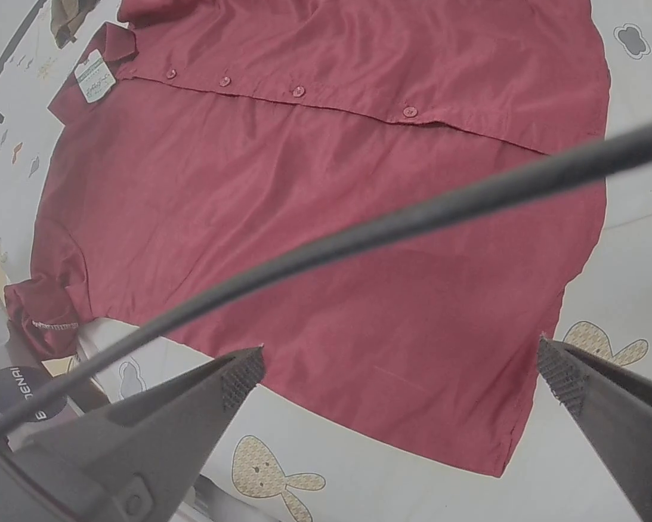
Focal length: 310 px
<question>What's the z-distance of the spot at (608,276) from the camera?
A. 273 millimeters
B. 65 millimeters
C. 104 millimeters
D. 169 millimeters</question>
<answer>D</answer>
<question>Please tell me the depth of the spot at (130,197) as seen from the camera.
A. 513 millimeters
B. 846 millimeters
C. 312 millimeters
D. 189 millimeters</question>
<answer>C</answer>
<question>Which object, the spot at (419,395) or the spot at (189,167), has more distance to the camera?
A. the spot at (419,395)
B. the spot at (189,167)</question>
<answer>B</answer>
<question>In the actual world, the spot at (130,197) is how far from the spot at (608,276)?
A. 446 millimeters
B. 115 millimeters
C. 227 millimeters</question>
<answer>A</answer>
